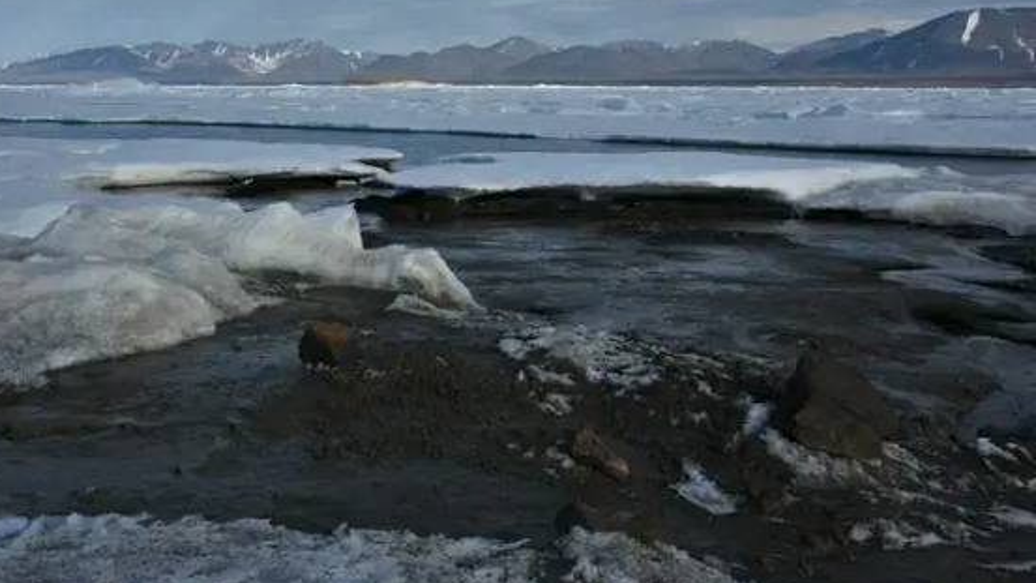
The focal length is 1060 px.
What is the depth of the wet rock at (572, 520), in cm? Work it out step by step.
Edge pixels: (552, 525), (586, 513)
Real size ~ 14.2 cm
Size in the image = sqrt((586 - 552)**2 + (525 - 513)**2) = 36 px
Distance from the camera = focal length * real size / size in the image = 1060 * 14.2 / 36 = 418.1 cm
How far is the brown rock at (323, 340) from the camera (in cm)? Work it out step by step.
Edge pixels: (298, 343), (347, 343)
Real size ~ 28.7 cm
Size in the image = 347 - 298 = 49 px
Distance from the camera = focal length * real size / size in the image = 1060 * 28.7 / 49 = 620.9 cm
